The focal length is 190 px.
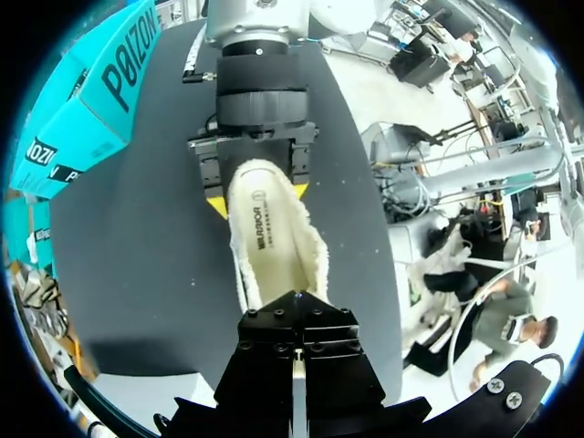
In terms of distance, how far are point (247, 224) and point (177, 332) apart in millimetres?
195

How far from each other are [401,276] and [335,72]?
169.6cm

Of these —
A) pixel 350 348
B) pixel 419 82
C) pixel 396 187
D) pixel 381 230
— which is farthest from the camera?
pixel 419 82

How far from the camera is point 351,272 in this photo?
294mm

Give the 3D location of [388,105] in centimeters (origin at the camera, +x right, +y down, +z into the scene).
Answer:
(83.0, -108.2, 137.4)

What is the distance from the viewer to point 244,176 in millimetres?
212

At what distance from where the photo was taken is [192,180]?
23.0 cm

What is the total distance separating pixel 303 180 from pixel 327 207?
0.076 metres

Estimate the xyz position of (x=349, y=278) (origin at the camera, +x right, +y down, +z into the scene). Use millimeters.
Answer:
(83, 87, 292)

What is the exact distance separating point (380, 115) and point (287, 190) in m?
1.583

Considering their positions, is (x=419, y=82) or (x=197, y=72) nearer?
(x=197, y=72)

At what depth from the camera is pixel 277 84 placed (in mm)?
100

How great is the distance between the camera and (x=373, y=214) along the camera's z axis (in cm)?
31.4

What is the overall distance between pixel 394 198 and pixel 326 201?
93.2 cm

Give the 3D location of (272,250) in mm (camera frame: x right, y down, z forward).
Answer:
(-29, 31, 227)

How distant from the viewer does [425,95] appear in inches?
65.15

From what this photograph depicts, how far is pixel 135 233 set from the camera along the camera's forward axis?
19.9cm

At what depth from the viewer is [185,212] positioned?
0.740ft

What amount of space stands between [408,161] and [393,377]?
106.6 cm

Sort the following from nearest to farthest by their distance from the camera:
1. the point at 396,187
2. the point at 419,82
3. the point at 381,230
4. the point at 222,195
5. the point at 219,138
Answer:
the point at 219,138, the point at 222,195, the point at 381,230, the point at 396,187, the point at 419,82

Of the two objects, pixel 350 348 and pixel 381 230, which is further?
pixel 381 230

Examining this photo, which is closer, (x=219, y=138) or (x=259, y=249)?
(x=219, y=138)

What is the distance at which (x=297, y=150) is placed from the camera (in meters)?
0.204
